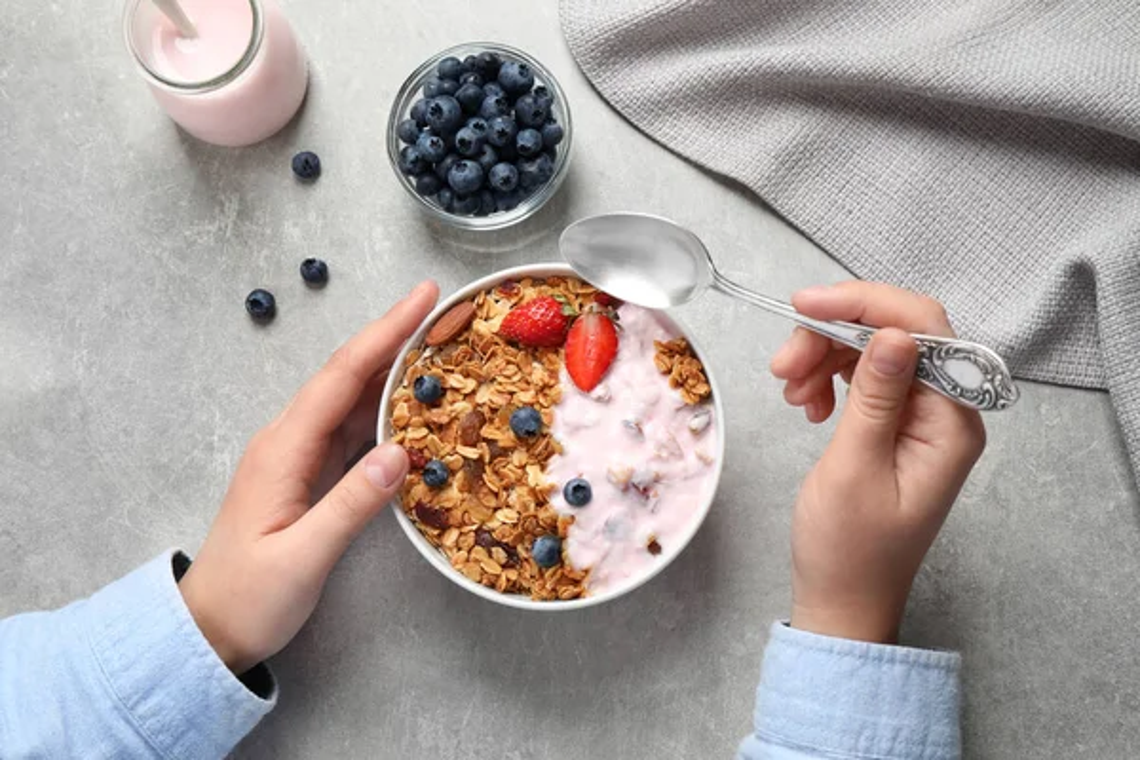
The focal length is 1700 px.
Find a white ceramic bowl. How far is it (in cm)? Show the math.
Position in the image: (437, 553)
Endpoints: (434, 314), (631, 588)
Span in pixels = √((631 − 434)² + (588 − 314)²) = 337 px
Real span ≈ 14.1 cm
Distance = focal length × real span / span in pixels = 1700 × 14.1 / 337 = 71.1 cm
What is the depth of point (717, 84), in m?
0.775
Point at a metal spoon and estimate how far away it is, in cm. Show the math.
Position in the image: (692, 270)
Endpoints: (563, 232), (1015, 392)
Span in pixels = √((1015 − 563)² + (392 − 232)²) = 479 px
Real span ≈ 20.5 cm
Distance = focal length × real span / span in pixels = 1700 × 20.5 / 479 = 72.8 cm
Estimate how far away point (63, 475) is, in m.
0.788
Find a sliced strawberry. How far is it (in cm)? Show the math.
Position in the image: (591, 350)
Endpoints: (584, 390), (597, 312)
Span in pixels = √((597 − 584)² + (390 − 312)²) = 79 px
Real span ≈ 3.3 cm
Distance = focal length × real span / span in pixels = 1700 × 3.3 / 79 = 71.0 cm
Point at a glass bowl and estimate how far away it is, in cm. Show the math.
Position in the image: (417, 94)
Endpoints: (418, 67), (542, 206)
Span in pixels = √((542 − 418)² + (206 − 67)²) = 186 px
Real span ≈ 8.5 cm
Distance = focal length × real span / span in pixels = 1700 × 8.5 / 186 = 77.7 cm
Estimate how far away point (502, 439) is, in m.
0.705
